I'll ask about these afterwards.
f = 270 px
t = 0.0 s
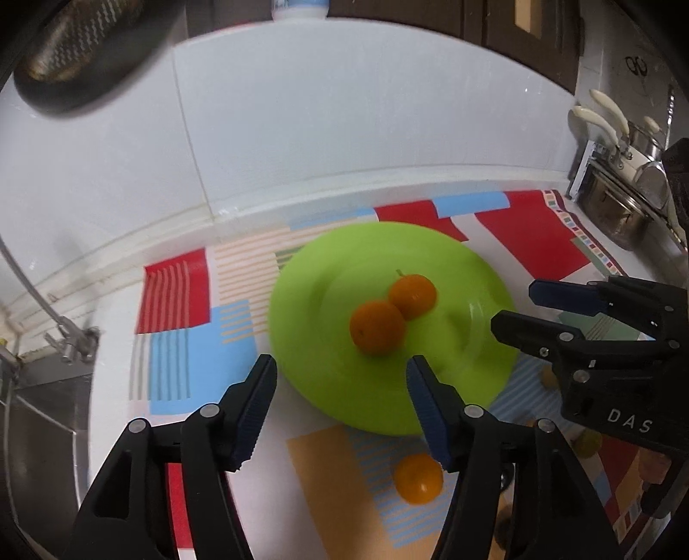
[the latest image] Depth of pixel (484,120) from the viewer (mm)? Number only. 274
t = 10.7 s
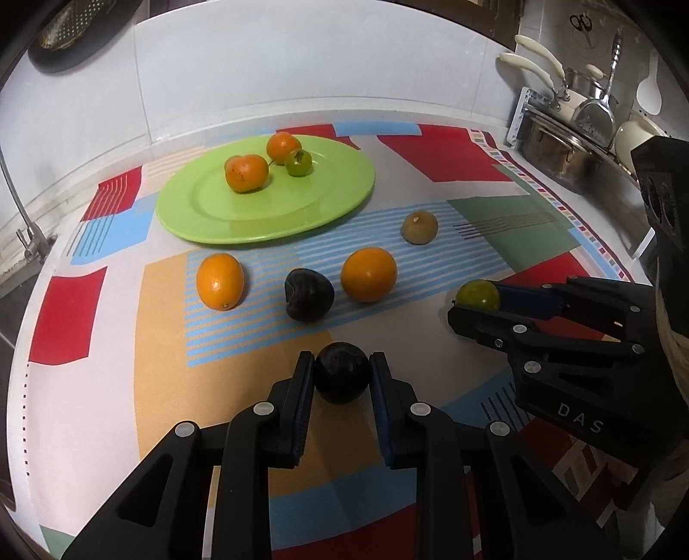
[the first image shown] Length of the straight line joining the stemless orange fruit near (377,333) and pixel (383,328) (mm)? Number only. 5
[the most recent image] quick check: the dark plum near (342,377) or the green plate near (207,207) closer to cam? dark plum
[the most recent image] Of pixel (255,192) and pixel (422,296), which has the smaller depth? pixel (422,296)
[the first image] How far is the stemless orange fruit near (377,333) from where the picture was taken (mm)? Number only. 185
